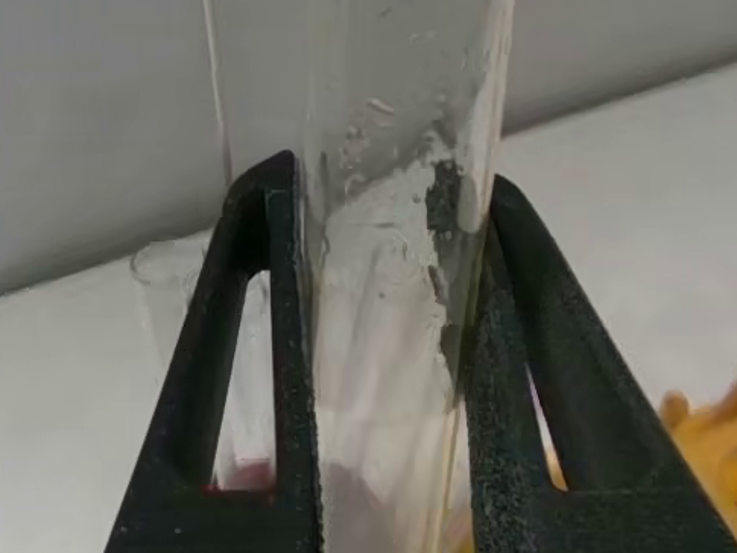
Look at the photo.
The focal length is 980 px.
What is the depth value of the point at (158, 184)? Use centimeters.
I'd say 40.1 centimeters.

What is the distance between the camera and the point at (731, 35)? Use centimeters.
Looks like 48.6 centimeters.

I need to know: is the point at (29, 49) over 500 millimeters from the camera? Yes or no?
no

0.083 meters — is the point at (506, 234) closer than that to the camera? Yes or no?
no

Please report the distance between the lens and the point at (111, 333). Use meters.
0.398 meters from the camera.

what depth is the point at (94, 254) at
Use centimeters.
41.9 centimeters or so.

